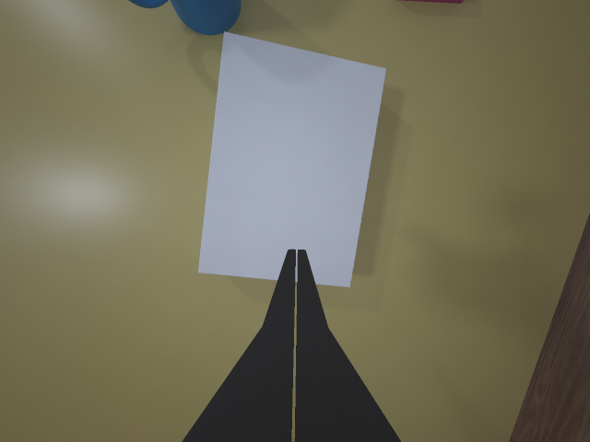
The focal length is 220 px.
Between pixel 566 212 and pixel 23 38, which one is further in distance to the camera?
pixel 566 212

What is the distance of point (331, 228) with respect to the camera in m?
0.217

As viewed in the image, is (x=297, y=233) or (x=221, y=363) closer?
(x=297, y=233)

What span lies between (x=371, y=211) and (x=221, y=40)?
9.85 inches

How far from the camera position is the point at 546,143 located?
0.926ft

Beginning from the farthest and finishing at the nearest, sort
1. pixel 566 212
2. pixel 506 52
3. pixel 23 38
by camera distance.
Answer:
pixel 566 212, pixel 506 52, pixel 23 38

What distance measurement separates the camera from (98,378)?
0.818ft

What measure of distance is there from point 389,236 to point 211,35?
0.299 meters

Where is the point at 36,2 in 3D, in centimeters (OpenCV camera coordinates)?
(-24.8, -21.0, 20.9)

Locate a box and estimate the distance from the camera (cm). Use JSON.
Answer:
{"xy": [289, 160], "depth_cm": 20.6}

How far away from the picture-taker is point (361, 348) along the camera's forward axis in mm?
282

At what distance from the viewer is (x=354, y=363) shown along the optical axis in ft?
0.928

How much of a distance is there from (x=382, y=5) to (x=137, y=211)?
0.354 metres

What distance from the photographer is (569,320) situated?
14.19 inches

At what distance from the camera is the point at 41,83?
0.708ft

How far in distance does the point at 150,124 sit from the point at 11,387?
1.073 ft

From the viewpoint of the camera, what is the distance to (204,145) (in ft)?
0.779

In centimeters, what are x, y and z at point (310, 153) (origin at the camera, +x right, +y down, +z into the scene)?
(1.4, -6.4, 20.7)
